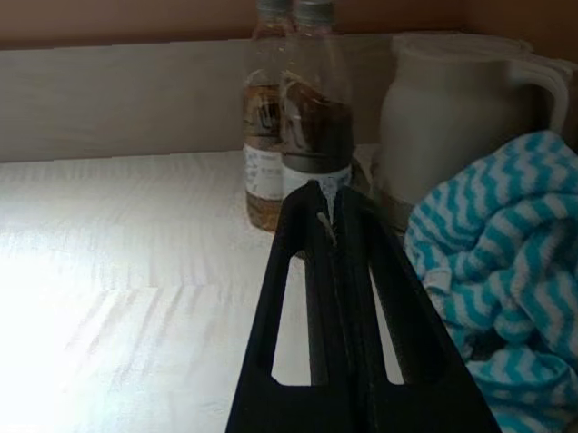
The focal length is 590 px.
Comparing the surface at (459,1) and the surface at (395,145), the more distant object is the surface at (459,1).
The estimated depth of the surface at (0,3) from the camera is 73.0 centimetres.
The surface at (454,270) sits 43.3 centimetres from the camera.
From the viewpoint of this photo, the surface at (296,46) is 48.5 centimetres away.
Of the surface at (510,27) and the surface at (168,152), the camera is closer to the surface at (510,27).
